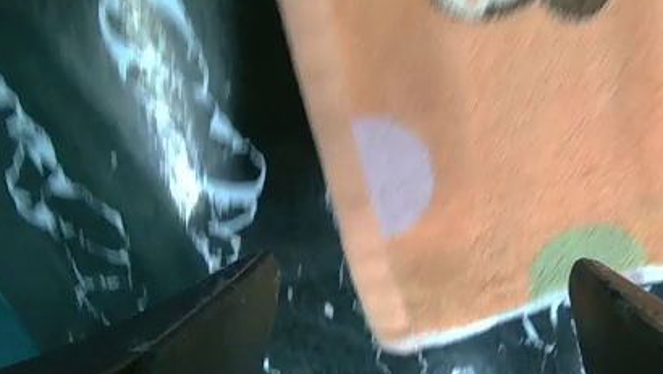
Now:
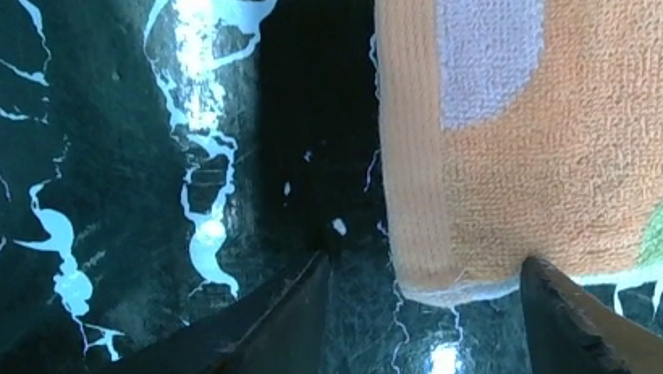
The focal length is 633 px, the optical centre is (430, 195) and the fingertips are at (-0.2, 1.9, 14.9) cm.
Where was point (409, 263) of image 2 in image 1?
[378, 325]
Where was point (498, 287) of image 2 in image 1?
[442, 334]
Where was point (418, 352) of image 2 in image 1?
out of view
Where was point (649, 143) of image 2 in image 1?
[517, 220]
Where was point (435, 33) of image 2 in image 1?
[365, 184]
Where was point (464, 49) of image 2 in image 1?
[386, 190]
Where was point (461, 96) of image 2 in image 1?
[389, 218]
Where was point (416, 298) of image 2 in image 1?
[388, 348]
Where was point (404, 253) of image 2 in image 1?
[373, 320]
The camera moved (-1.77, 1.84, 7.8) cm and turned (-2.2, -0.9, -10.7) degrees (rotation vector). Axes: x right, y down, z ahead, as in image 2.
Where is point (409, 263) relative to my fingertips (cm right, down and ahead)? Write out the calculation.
Match in image 1: (378, 325)
Lens distortion: small
Corrected for the turn = (378, 325) rotated by (2.2, 0.9, 10.7) degrees = (367, 289)
Parallax in x = 367 - 409 = -42 px
Pixels from centre = 367 - 430 = -63 px
Depth = (focal length * move right - pixels from centre * move ahead) / parallax = (633 * (-1.77) - (-63) * 7.8) / (-42) = (-1120.41 - (-491.4)) / (-42) = -629.01 / (-42) = 15.0 cm
Right of the camera = (x - centre x) * depth / focal length = (409 - 430) * 15.0 / 633 = -0.5 cm
Down from the camera = (y - centre y) * depth / focal length = (263 - 195) * 15.0 / 633 = 1.6 cm
Offset = (right, down, depth) - fingertips = (-0.5, 1.6, 15.0) - (-0.2, 1.9, 14.9) = (-0.3, -0.3, 0.1) cm
Between the fingers? yes
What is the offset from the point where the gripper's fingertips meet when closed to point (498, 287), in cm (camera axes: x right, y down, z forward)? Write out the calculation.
Match in image 1: (442, 334)
Lens distortion: small
Corrected for the turn = (442, 334) rotated by (2.2, 0.9, 10.7) degrees = (428, 310)
Parallax in x = 428 - 498 = -70 px
Pixels from centre = 428 - 430 = -2 px
Depth = (focal length * move right - pixels from centre * move ahead) / parallax = (633 * (-1.77) - (-2) * 7.8) / (-70) = (-1120.41 - (-15.6)) / (-70) = -1104.81 / (-70) = 15.8 cm
Right of the camera = (x - centre x) * depth / focal length = (498 - 430) * 15.8 / 633 = 1.7 cm
Down from the camera = (y - centre y) * depth / focal length = (287 - 195) * 15.8 / 633 = 2.3 cm
Offset = (right, down, depth) - fingertips = (1.7, 2.3, 15.8) - (-0.2, 1.9, 14.9) = (1.9, 0.4, 0.9) cm
Between the fingers? yes
